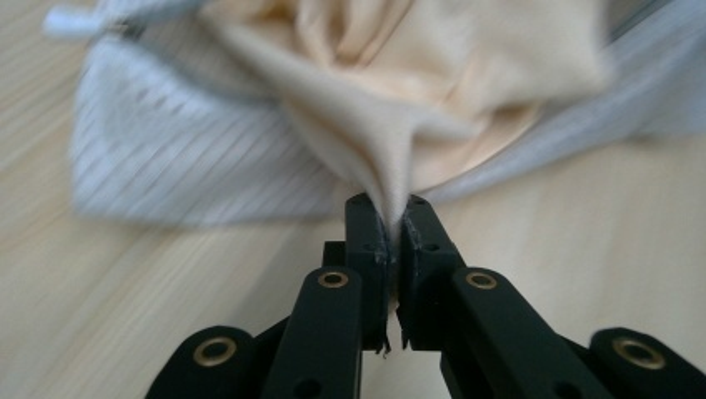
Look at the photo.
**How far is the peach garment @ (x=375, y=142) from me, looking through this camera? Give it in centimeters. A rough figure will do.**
Somewhere near 11 cm.

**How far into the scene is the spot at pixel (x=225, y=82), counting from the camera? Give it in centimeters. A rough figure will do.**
Close to 14 cm.

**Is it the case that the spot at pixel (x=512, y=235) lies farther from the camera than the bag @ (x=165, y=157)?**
yes

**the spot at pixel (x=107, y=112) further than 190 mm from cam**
no

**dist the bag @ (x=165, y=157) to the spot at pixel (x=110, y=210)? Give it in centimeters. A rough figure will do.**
Somewhere around 3 cm.

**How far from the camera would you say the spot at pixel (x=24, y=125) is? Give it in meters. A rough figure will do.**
0.15 m.

